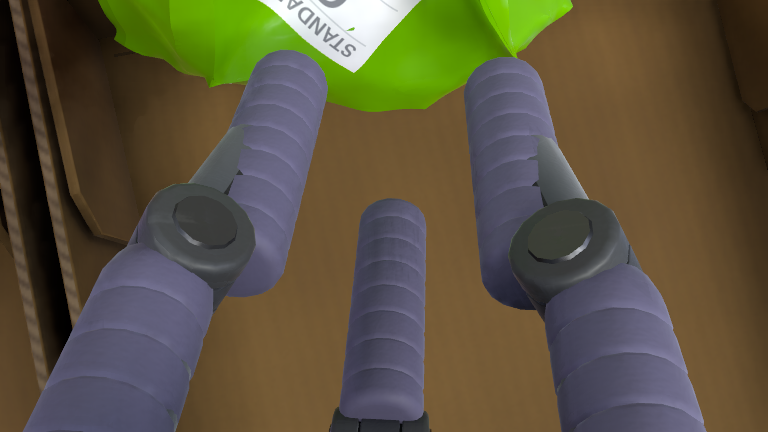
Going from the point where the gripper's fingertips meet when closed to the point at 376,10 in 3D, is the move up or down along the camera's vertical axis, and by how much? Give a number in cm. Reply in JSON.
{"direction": "up", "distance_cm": 4.6}

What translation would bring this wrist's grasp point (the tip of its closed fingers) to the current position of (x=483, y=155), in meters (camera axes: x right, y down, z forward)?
(0.013, -0.001, -0.021)

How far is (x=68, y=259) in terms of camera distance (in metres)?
0.225

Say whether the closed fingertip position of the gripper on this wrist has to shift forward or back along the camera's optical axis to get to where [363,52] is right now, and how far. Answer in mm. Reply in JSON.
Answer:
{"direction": "forward", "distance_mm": 69}

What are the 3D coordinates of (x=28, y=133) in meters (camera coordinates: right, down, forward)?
(-0.123, -0.029, 0.252)

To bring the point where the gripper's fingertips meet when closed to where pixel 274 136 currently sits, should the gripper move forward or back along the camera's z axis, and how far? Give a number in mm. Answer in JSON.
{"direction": "back", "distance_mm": 22}

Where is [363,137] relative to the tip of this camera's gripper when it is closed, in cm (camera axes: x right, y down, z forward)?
(-1.1, -2.9, 20.6)

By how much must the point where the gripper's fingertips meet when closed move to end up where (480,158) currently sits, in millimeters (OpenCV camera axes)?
(13, -1, -21)

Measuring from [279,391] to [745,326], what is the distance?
0.725 feet

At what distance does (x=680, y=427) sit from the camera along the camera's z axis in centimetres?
6.7

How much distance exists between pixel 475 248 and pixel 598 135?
0.269ft

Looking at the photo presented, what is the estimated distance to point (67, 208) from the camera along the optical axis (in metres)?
0.233

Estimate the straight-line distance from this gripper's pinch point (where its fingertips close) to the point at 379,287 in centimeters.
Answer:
2.1

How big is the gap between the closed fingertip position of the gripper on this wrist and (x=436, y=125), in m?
0.215

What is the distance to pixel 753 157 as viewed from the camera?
14.04 inches

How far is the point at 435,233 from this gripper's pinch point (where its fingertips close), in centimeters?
20.7

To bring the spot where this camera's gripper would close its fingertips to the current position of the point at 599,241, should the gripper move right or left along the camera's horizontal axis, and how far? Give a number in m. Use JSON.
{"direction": "right", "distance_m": 0.023}

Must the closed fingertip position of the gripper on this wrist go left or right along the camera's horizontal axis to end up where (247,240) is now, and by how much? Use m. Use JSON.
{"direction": "left", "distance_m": 0.018}

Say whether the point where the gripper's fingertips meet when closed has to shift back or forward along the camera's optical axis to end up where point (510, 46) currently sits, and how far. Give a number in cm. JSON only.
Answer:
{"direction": "forward", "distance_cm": 5.8}

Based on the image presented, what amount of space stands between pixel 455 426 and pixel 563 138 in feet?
0.470
